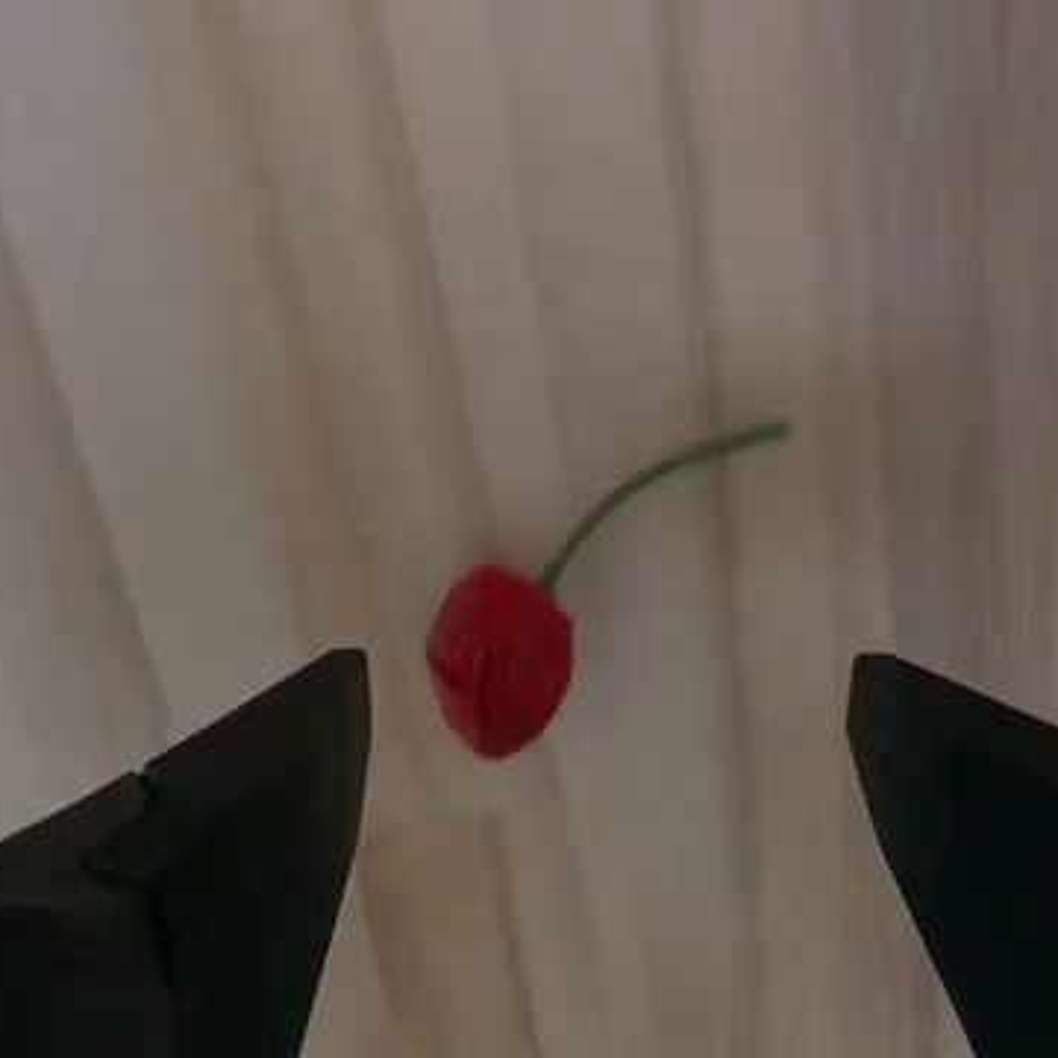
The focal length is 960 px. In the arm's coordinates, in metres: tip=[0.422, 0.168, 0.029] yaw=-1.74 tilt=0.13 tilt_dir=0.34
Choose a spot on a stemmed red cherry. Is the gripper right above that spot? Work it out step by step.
Stemmed red cherry: pixel (506, 653)
Where the gripper would land: (610, 607)
Error right in the picture ≈ -0.015 m
Error up in the picture ≈ -0.003 m
Picture right, in the arm's axes = (cos(yaw), sin(yaw)) = (cos(-1.74), sin(-1.74)) = (-0.168, -0.986)
Picture up, in the arm's axes = (-sin(yaw), cos(yaw)) = (0.986, -0.168)
Move = error right * picture right + error up * picture up = -0.015 * (-0.168, -0.986) + (-0.003) * (0.986, -0.168) = (0.000, 0.015) m
New position = tip + move = (0.422, 0.168) + (0.000, 0.015) = (0.422, 0.183) m
Length of the move = sqrt(0.000^2 + 0.015^2) = 0.015 m
Lined up (within 0.02 m)? 0.015 < 0.02, so yes
